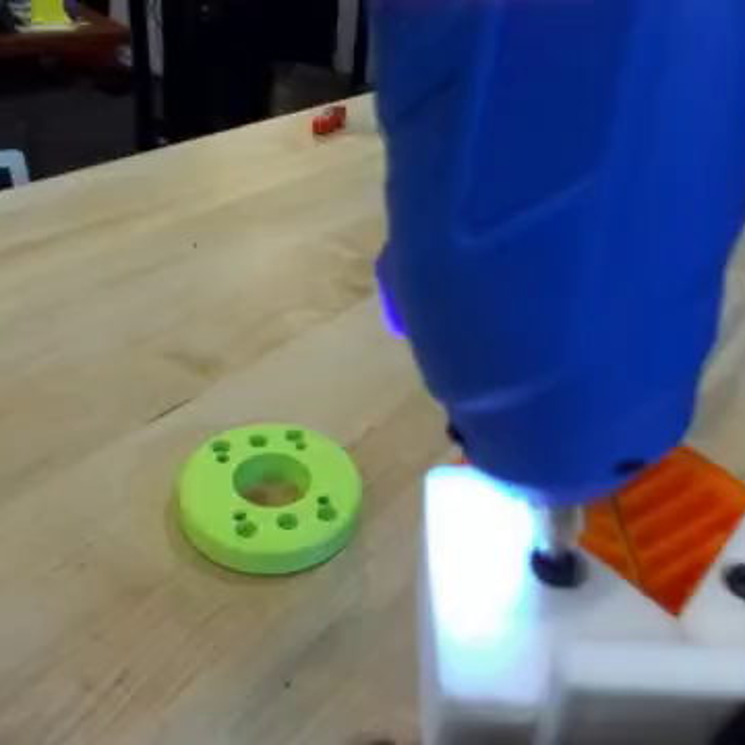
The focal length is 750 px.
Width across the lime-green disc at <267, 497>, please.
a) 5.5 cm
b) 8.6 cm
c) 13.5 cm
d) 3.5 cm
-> b
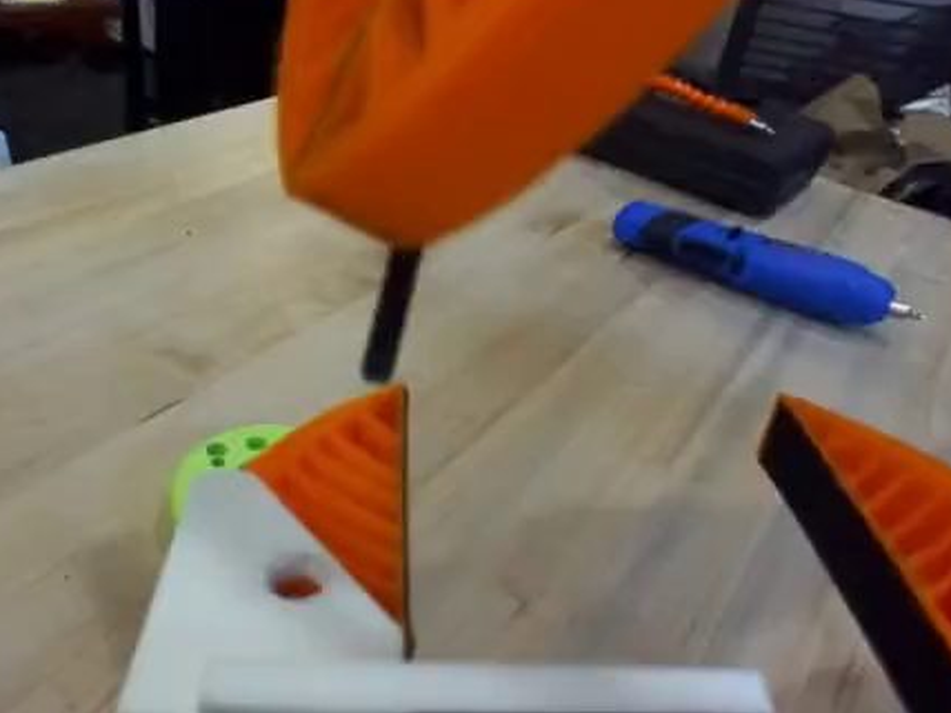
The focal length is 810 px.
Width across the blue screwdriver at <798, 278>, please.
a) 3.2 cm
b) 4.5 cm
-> b
